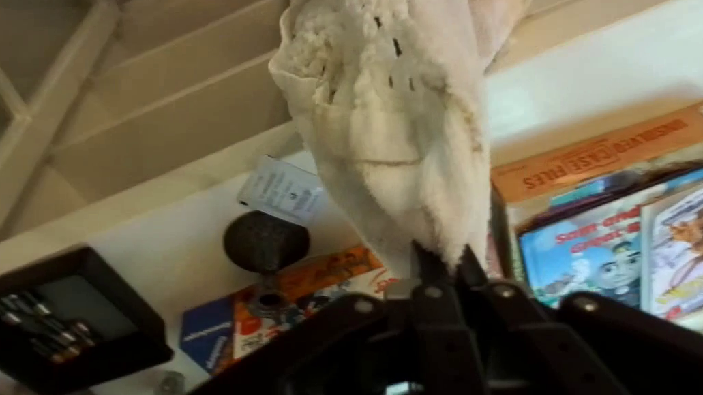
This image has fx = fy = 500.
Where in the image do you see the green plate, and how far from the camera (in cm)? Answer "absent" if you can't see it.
absent
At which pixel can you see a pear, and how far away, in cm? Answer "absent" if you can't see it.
absent
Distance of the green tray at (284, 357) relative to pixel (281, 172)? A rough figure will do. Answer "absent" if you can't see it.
absent
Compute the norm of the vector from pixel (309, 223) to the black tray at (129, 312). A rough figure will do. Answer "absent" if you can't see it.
approx. 21 cm
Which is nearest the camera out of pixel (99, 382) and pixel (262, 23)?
pixel (99, 382)
